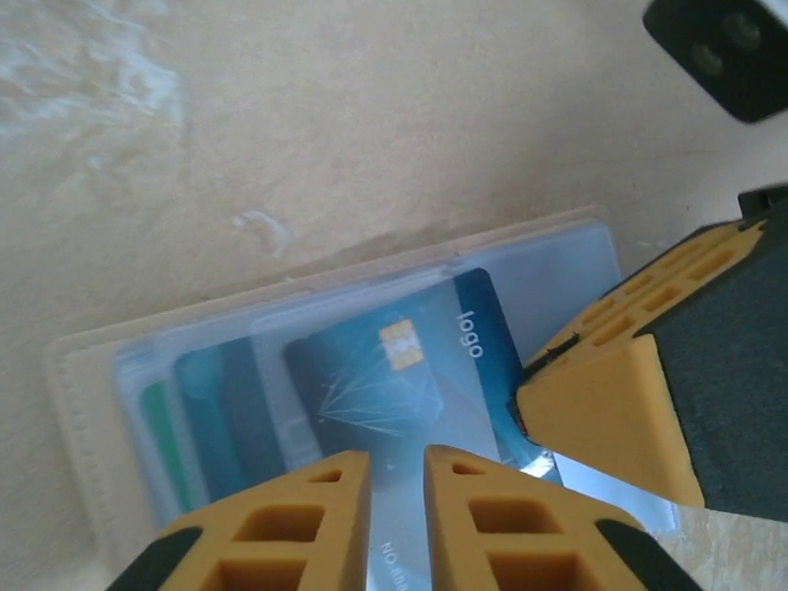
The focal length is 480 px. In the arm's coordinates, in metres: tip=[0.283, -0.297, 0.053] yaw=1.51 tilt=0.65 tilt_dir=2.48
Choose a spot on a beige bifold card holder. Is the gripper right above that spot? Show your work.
Beige bifold card holder: at (387, 357)
Where the gripper would land: (353, 439)
Error right in the picture ≈ 0.008 m
Error up in the picture ≈ 0.020 m
Picture right, in the arm's axes = (cos(yaw), sin(yaw)) = (cos(1.51), sin(1.51)) = (0.061, 0.998)
Picture up, in the arm's axes = (-sin(yaw), cos(yaw)) = (-0.998, 0.061)
Move = error right × picture right + error up × picture up = 0.008 × (0.061, 0.998) + 0.020 × (-0.998, 0.061) = (-0.019, 0.009) m
Goal = tip + move = (0.283, -0.297) + (-0.019, 0.009) = (0.264, -0.288) m
Distance to move = √((-0.019)² + 0.009²) = 0.021 m
Lined up (within 0.02 m)? 0.021 ≥ 0.02, so no
